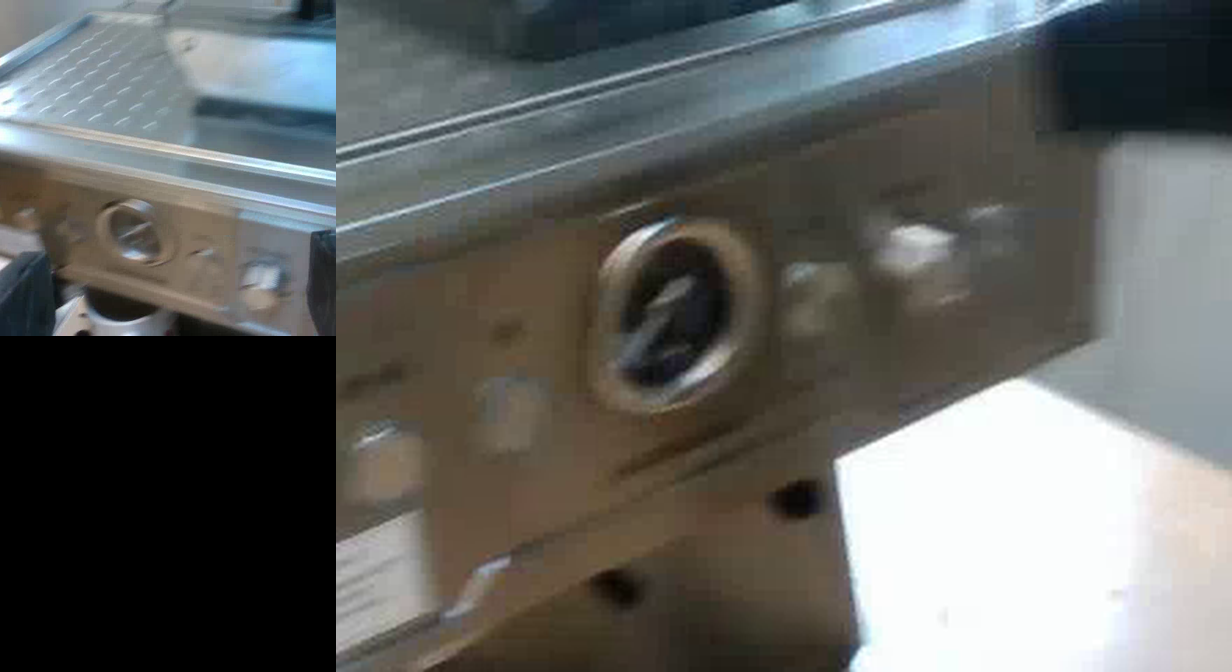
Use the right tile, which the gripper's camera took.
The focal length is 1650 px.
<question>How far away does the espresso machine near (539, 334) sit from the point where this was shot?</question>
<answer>33.5 cm</answer>
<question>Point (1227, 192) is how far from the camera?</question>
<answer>152.8 cm</answer>
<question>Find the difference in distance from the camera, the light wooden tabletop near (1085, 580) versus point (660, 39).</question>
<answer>34.8 cm</answer>
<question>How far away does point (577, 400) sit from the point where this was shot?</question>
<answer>34.7 cm</answer>
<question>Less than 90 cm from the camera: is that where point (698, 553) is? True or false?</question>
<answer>true</answer>
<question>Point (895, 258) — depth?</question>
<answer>40.2 cm</answer>
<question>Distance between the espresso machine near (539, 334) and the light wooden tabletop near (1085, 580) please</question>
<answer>47.1 cm</answer>
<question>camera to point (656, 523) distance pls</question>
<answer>37.5 cm</answer>
